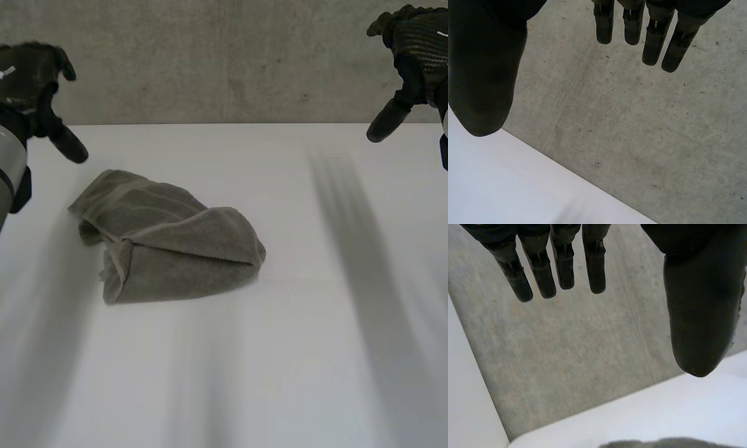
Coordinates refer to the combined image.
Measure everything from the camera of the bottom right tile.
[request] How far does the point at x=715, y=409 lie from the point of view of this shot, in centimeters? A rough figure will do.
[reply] approximately 46 centimeters
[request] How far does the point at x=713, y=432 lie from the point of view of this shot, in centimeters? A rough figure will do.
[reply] approximately 40 centimeters
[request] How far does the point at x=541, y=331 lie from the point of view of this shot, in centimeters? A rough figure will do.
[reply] approximately 63 centimeters
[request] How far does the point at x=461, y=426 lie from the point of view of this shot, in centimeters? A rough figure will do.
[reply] approximately 46 centimeters
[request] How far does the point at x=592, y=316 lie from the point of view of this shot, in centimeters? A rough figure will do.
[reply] approximately 64 centimeters
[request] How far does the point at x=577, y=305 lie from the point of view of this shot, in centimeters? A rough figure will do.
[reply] approximately 64 centimeters
